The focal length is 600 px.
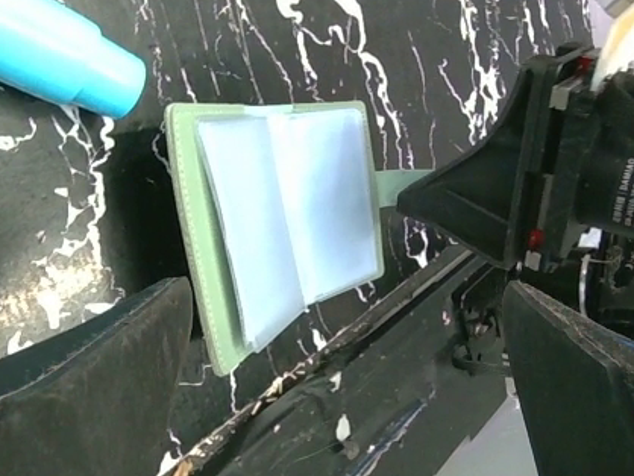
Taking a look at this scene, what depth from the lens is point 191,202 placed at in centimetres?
22.6

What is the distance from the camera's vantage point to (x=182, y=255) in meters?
0.26

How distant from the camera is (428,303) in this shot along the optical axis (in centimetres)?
40.5

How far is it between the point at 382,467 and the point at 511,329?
25.2 centimetres

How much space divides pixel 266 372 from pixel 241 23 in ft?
0.56

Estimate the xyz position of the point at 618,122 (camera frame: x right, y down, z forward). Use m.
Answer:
(0.123, -0.047, 0.234)

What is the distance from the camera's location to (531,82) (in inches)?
9.79

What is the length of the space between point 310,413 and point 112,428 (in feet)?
0.76

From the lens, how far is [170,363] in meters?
0.14

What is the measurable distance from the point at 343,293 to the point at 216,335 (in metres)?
0.12

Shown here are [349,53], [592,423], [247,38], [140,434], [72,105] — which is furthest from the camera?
[349,53]

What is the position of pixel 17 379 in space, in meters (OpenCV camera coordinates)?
(-0.042, 0.020, 0.085)

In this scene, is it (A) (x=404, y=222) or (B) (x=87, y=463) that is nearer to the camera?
(B) (x=87, y=463)

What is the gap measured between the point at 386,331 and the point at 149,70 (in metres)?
0.21

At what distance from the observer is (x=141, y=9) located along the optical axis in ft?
0.80

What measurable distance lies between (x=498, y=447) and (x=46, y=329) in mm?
380

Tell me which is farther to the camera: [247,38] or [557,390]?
[247,38]

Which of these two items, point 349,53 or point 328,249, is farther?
point 349,53

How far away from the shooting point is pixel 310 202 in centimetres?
30.1

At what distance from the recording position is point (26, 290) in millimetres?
217

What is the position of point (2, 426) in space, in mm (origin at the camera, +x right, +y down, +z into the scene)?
(-37, 22, 73)

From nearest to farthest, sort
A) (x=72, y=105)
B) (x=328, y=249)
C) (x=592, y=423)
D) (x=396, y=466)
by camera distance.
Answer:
(x=592, y=423) < (x=72, y=105) < (x=328, y=249) < (x=396, y=466)

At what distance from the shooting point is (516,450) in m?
0.50
